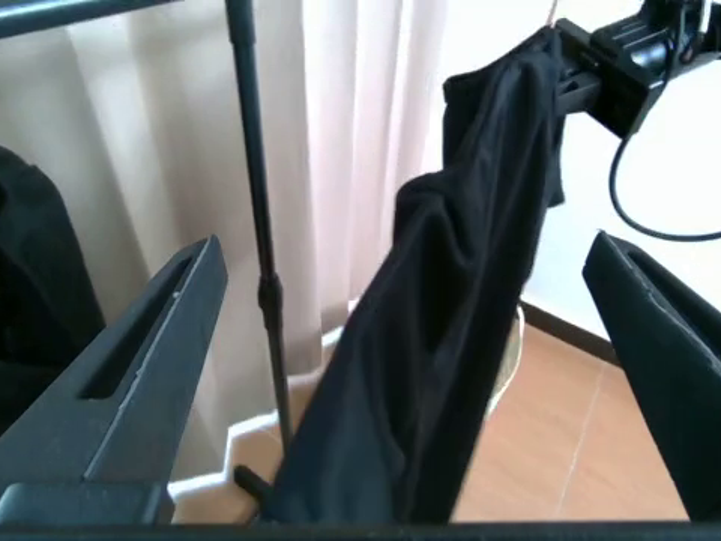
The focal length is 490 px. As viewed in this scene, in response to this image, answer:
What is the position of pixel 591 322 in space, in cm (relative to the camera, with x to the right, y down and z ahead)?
(73.6, 16.5, 152.9)

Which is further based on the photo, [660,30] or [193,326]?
[660,30]

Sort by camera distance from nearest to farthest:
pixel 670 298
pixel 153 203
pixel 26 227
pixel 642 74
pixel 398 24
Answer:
1. pixel 670 298
2. pixel 642 74
3. pixel 26 227
4. pixel 153 203
5. pixel 398 24

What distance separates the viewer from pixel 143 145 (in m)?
0.649

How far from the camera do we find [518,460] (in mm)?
1327

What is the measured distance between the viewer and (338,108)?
1027mm

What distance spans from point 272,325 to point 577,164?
0.986 m

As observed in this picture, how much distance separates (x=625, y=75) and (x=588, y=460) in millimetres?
1279

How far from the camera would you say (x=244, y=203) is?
34.54 inches

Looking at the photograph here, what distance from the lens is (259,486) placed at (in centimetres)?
122.2

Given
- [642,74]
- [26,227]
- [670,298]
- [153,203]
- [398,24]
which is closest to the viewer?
[670,298]

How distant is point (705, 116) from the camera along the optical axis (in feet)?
3.421

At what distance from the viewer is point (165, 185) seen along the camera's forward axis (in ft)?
2.378

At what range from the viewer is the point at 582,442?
1368 mm

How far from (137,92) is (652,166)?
113.6 centimetres

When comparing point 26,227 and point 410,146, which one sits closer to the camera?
point 26,227

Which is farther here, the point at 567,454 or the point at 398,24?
the point at 567,454

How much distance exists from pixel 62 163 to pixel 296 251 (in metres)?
0.537

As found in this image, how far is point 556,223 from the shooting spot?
141.2cm

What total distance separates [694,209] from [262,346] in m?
1.102

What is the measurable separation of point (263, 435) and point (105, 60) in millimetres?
1058

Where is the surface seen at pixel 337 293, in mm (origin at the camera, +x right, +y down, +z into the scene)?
(-68, 69, 1458)

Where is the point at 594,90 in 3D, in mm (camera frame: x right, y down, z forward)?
(170, -131, 347)
